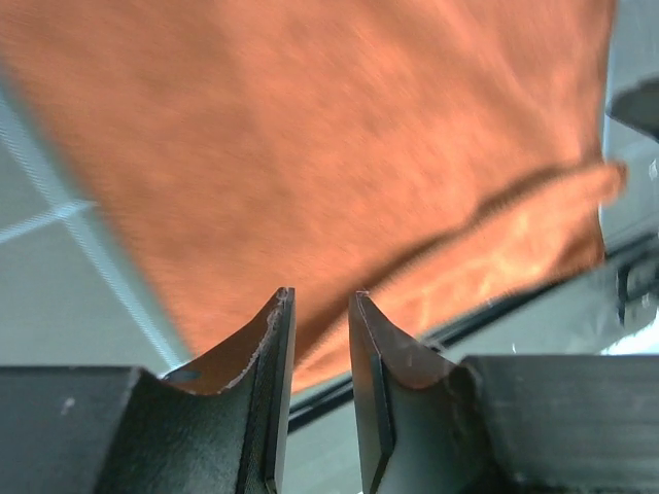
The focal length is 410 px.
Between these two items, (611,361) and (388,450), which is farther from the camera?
(388,450)

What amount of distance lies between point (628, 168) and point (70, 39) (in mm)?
352

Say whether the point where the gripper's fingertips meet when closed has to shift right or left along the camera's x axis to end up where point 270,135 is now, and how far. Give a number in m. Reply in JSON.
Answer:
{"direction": "left", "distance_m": 0.026}

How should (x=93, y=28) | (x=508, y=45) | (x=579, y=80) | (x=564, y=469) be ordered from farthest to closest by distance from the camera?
(x=579, y=80) → (x=508, y=45) → (x=93, y=28) → (x=564, y=469)

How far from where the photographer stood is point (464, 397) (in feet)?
0.121

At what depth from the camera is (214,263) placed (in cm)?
22.0

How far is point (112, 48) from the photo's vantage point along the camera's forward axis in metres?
0.165

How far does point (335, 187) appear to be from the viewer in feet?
0.735

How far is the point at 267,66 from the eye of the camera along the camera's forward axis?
0.184 meters

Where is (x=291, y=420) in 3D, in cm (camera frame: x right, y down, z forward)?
(-2.8, 12.3, 28.9)

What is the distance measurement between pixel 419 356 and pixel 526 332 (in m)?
0.291

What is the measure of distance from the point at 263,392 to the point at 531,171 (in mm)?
253

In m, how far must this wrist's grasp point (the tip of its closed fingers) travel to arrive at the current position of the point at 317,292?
0.101

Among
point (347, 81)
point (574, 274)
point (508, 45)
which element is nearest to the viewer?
point (347, 81)

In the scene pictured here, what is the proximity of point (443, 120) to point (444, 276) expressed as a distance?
0.105 meters

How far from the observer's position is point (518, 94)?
23.7 cm

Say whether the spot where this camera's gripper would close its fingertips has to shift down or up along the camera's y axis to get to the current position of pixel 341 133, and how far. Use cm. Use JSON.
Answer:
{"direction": "up", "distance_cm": 7.9}

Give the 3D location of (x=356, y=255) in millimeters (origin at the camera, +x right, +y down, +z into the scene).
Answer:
(16, 4, 248)

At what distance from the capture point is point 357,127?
0.213m

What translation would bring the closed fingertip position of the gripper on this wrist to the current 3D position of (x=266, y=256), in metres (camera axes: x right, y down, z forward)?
(-0.033, -0.014, 0.079)

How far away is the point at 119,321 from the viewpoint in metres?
0.216

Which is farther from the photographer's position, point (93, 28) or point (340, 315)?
point (340, 315)

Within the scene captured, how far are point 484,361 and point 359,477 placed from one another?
1.163ft

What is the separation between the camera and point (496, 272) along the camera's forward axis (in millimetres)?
295

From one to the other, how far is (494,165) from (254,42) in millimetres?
161

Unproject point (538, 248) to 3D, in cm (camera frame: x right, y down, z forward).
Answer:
(15.4, -0.1, 29.9)

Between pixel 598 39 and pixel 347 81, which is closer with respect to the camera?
pixel 347 81
